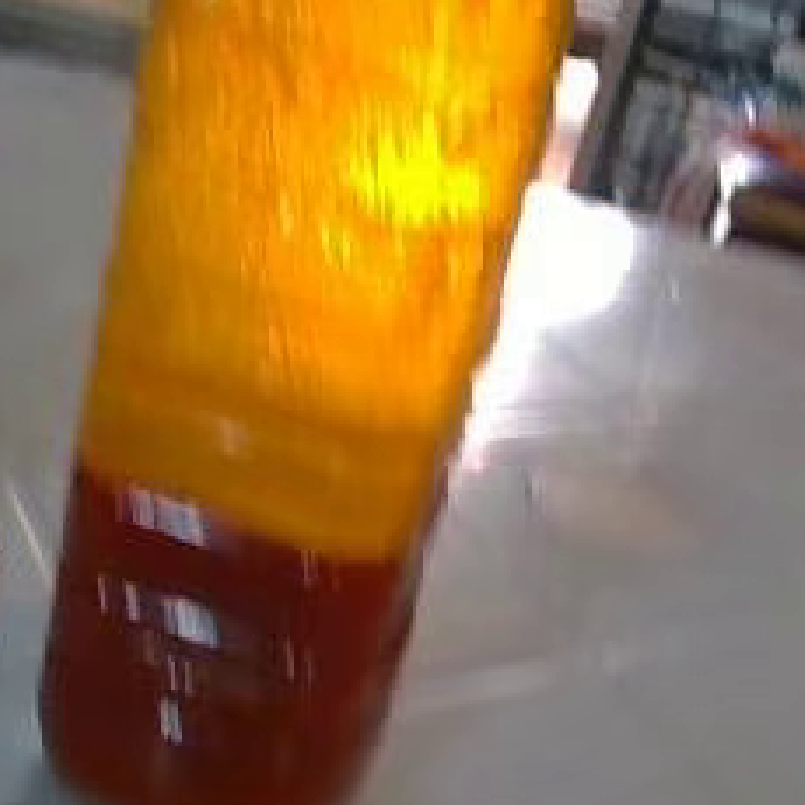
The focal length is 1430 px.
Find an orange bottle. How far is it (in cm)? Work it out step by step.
Pixel: (306, 218)
Edge pixels: (119, 196), (510, 256)
Apparent span = √((510 − 119)² + (256 − 196)²) = 396 px
Actual span ≈ 5.5 cm
Depth = focal length × actual span / apparent span = 1430 × 5.5 / 396 = 19.9 cm
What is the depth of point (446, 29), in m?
0.18
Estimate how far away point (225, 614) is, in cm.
21.2
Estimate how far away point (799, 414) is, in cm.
50.3
